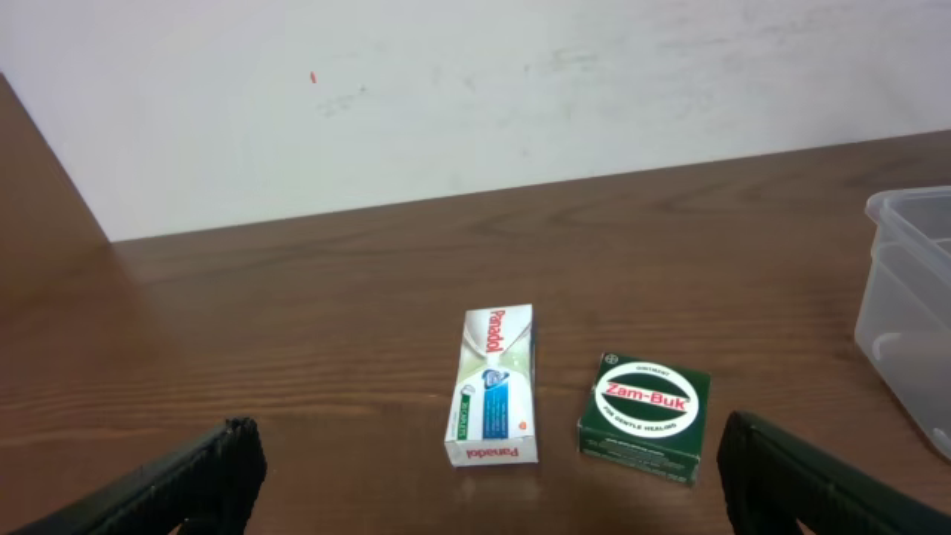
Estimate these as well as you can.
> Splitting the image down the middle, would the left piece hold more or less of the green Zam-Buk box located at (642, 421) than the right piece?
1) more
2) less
2)
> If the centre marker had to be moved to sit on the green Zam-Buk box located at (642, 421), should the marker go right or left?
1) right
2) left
1)
